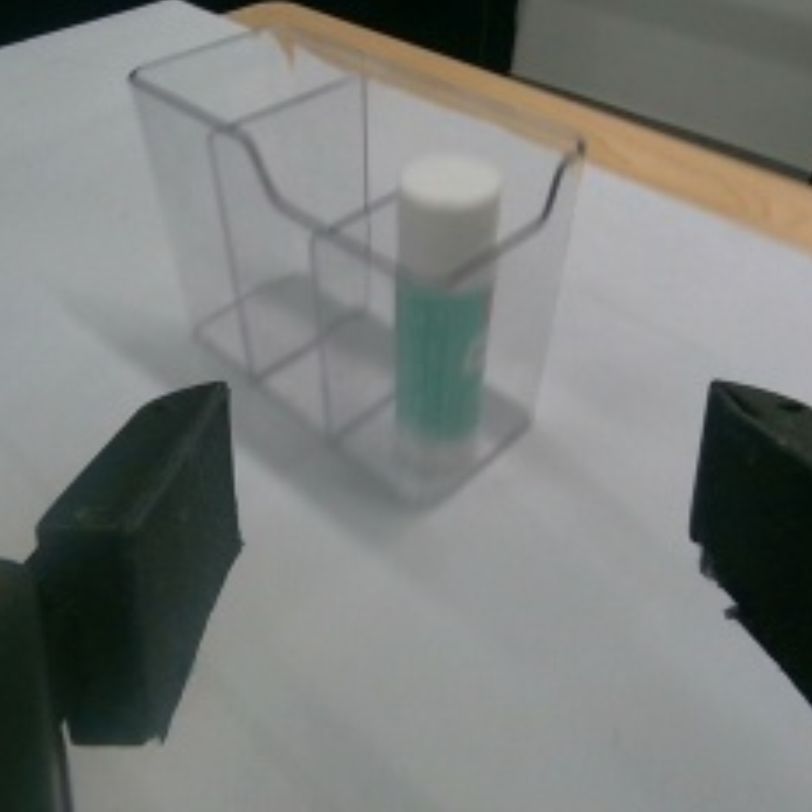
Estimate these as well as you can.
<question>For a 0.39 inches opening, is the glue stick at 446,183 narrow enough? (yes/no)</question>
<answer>No</answer>
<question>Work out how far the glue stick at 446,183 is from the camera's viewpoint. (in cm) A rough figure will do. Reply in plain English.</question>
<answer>The distance from the camera to the glue stick at 446,183 is 22 centimetres.</answer>
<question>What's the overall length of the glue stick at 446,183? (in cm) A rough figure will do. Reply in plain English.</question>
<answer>A ruler laid along the glue stick at 446,183 would read about 9 centimetres.</answer>
